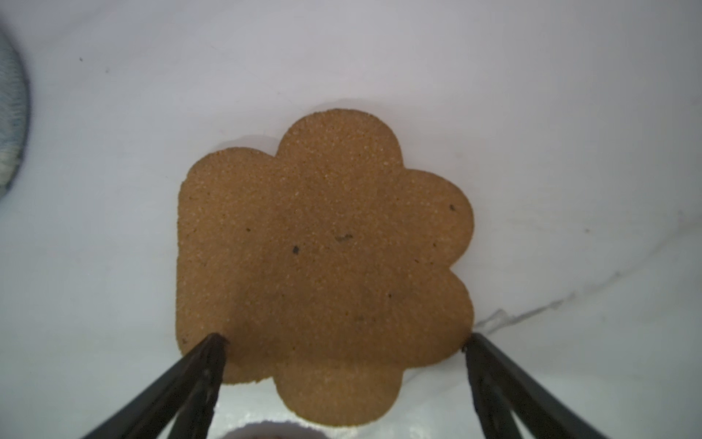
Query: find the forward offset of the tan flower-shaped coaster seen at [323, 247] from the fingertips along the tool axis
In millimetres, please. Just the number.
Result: 19
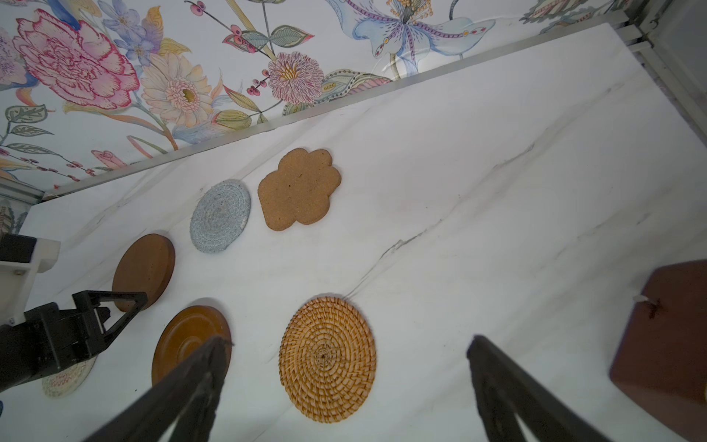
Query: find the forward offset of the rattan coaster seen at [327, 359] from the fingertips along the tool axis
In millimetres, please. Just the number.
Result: 104
